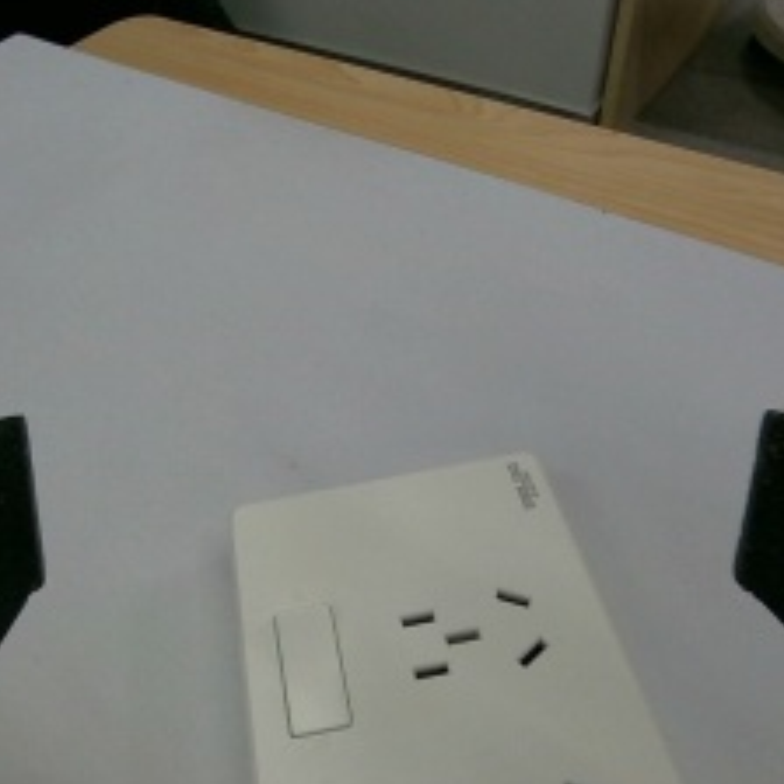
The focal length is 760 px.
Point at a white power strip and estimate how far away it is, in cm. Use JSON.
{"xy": [449, 698], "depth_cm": 16.6}
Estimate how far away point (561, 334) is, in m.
0.27
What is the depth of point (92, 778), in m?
0.18
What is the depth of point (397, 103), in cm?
43.3
